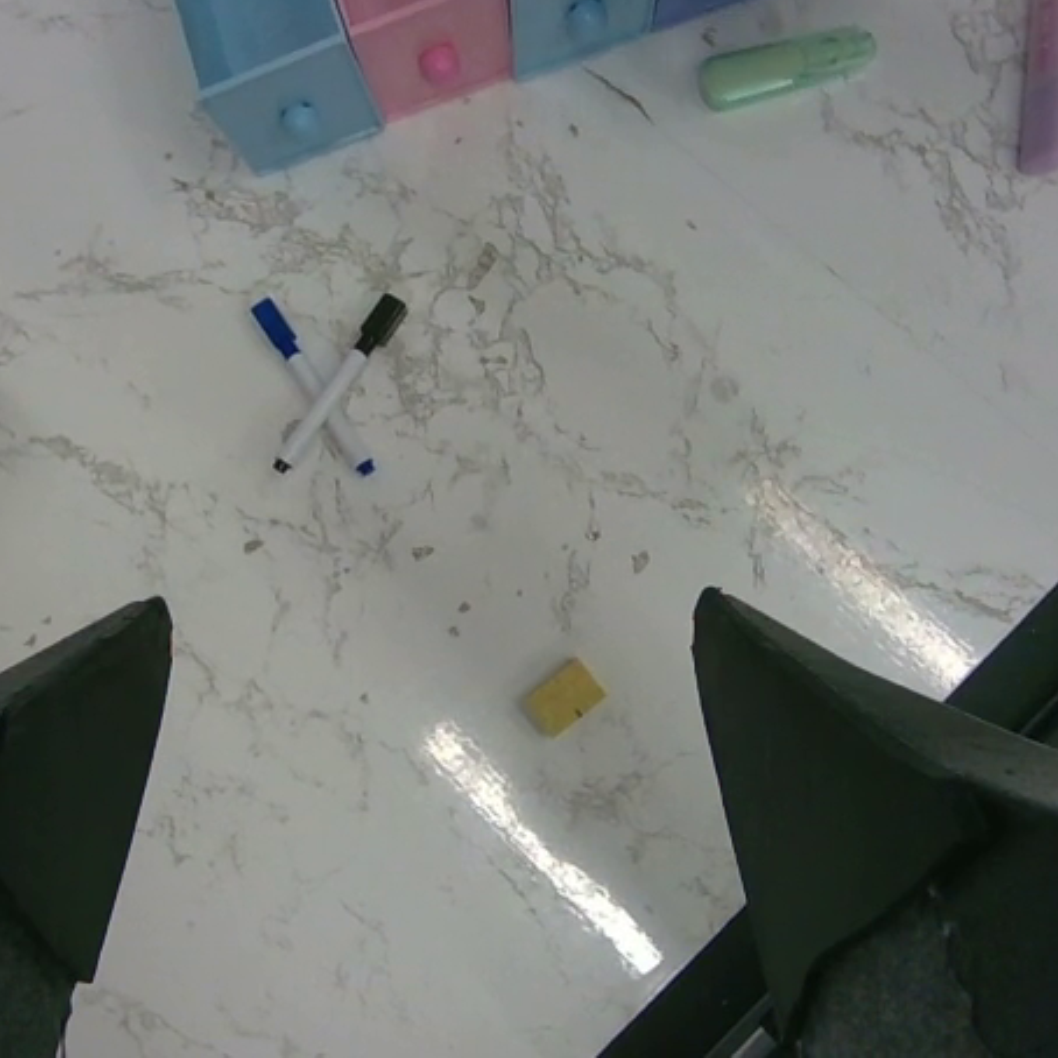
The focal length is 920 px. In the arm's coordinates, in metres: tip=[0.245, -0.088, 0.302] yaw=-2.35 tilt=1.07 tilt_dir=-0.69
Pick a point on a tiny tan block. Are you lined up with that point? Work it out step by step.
Tiny tan block: pixel (555, 707)
Where the gripper would land if lowered straight down: (534, 651)
Offset right in the picture ≈ 0.010 m
Offset up in the picture ≈ -0.026 m
Picture right, in the arm's axes = (cos(yaw), sin(yaw)) = (cos(-2.35), sin(-2.35)) = (-0.703, -0.711)
Picture up, in the arm's axes = (-sin(yaw), cos(yaw)) = (0.711, -0.703)
Move = offset right × picture right + offset up × picture up = 0.010 × (-0.703, -0.711) + (-0.026) × (0.711, -0.703) = (-0.026, 0.011) m
New position = tip + move = (0.245, -0.088) + (-0.026, 0.011) = (0.219, -0.077) m
Length of the move = √((-0.026)² + 0.011²) = 0.028 m
Lined up (within 0.02 m)? 0.028 ≥ 0.02, so no
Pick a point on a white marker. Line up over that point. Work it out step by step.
White marker: pixel (385, 318)
Where the gripper would land if lowered straight down: (534, 651)
Offset right in the picture ≈ -0.070 m
Offset up in the picture ≈ 0.163 m
Picture right, in the arm's axes = (cos(yaw), sin(yaw)) = (cos(-2.35), sin(-2.35)) = (-0.703, -0.711)
Picture up, in the arm's axes = (-sin(yaw), cos(yaw)) = (0.711, -0.703)
Move = offset right × picture right + offset up × picture up = -0.070 × (-0.703, -0.711) + 0.163 × (0.711, -0.703) = (0.165, -0.065) m
New position = tip + move = (0.245, -0.088) + (0.165, -0.065) = (0.410, -0.153) m
Length of the move = √(0.165² + (-0.065)²) = 0.177 m
Lined up before moving (within 0.02 m)? 0.177 ≥ 0.02, so no
